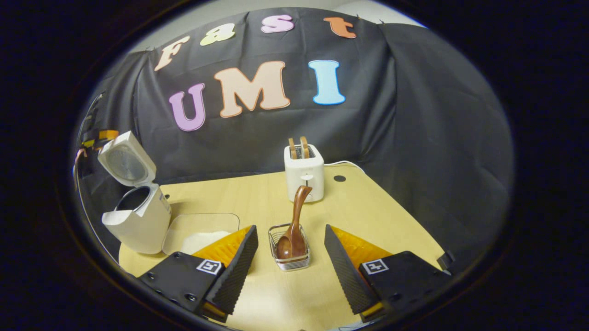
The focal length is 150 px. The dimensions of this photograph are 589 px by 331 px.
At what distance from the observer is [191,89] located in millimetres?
543

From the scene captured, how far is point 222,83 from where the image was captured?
1.853 ft

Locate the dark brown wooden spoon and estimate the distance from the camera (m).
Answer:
(294, 221), 0.265 m

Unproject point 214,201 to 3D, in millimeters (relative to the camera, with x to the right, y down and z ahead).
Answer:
(-322, 145, 526)

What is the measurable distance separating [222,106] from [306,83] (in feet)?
1.467

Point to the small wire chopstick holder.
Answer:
[297,265]

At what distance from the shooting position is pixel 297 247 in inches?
8.99

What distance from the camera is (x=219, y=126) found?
675 mm

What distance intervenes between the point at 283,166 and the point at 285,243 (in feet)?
1.951

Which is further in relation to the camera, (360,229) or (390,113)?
(390,113)

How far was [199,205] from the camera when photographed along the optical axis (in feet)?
1.621

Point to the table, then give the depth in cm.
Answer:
[368, 207], 44.6 cm

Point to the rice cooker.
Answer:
[138,218]

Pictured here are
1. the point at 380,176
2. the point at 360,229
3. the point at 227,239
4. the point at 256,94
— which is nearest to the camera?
the point at 227,239

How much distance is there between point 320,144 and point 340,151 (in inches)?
4.88

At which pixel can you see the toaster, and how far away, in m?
(303, 172), 0.436 m

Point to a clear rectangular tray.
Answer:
(200, 227)

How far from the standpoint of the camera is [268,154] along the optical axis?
2.539 feet

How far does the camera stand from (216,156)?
2.445 ft

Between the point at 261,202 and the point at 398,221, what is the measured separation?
48.3cm

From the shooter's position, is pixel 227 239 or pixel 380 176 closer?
pixel 227 239

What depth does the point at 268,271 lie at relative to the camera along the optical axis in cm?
25.8

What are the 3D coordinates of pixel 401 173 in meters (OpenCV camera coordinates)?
(0.656, 0.023, 0.715)
